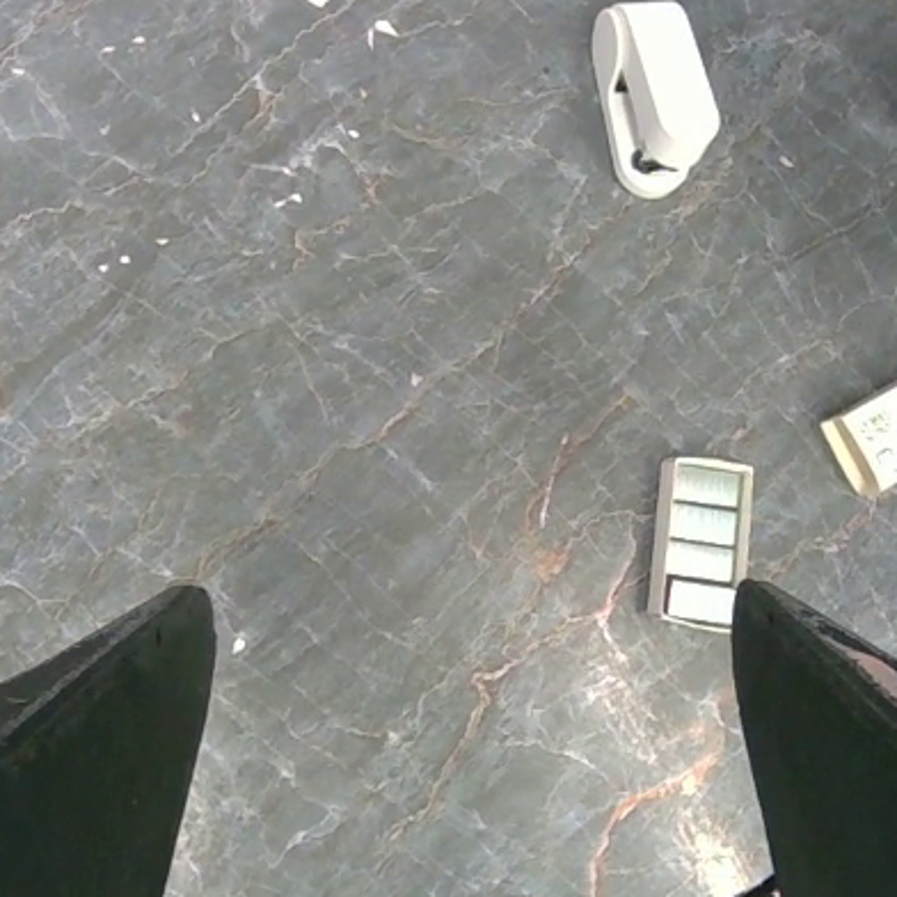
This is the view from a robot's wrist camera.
(1) What's the depth to the white stapler located at column 655, row 99?
Solution: It's 328 mm away.
(2) Sanity check: how long is the white stapler located at column 655, row 99 really?
Solution: I'd guess 63 mm.
